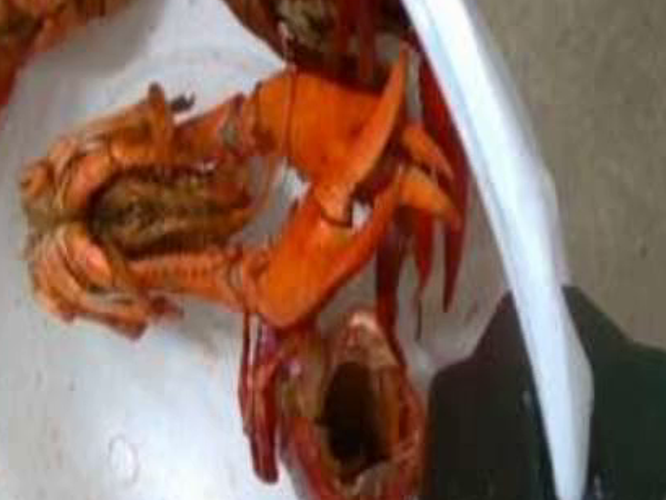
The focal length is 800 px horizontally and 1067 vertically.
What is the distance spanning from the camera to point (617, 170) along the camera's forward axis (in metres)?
0.691

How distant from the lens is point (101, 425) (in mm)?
224

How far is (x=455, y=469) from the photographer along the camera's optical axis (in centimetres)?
10.0

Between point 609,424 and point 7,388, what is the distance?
0.584 ft

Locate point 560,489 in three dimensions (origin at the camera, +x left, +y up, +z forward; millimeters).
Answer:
(-29, -23, 98)

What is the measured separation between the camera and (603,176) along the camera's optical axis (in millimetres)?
701

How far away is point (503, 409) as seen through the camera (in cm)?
10.7

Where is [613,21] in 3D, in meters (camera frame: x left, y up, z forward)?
(-0.253, 0.154, 0.684)

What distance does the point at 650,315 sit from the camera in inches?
26.90

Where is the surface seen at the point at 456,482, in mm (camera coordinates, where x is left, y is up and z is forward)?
(-16, -22, 98)

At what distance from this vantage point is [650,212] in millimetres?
677

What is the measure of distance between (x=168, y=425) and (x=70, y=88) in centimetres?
6.9

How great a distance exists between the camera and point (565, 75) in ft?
2.342

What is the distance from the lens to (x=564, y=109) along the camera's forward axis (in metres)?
0.717
